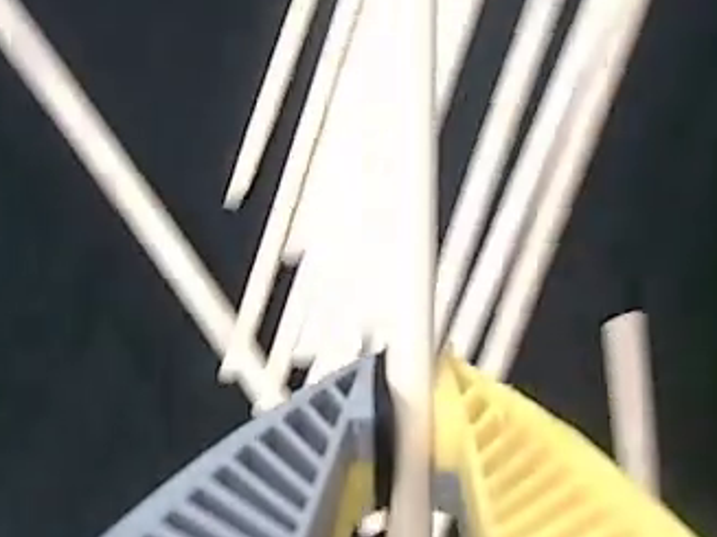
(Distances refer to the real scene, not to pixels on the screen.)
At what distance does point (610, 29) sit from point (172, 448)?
6.42 inches

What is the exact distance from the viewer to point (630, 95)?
266 mm

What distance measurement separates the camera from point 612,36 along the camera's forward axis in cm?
26.7

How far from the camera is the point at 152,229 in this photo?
0.28 metres

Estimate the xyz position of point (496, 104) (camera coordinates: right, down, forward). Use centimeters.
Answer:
(3.8, -4.5, 26.8)

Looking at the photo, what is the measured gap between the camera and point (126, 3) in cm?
28.1

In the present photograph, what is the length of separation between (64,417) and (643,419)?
0.15 metres

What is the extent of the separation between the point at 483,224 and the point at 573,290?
0.098 feet

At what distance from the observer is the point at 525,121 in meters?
0.27

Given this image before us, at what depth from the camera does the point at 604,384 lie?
10.21 inches

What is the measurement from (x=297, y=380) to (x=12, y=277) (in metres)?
0.08

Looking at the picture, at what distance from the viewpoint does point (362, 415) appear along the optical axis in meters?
0.12

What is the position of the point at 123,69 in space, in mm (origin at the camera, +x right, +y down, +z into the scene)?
(-64, -55, 279)

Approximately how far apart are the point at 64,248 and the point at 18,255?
0.01m

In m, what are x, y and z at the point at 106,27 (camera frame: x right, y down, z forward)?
(-0.069, -0.067, 0.281)

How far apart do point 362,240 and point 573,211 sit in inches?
2.26

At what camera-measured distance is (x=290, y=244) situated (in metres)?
0.27

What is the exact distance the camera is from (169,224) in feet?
0.90
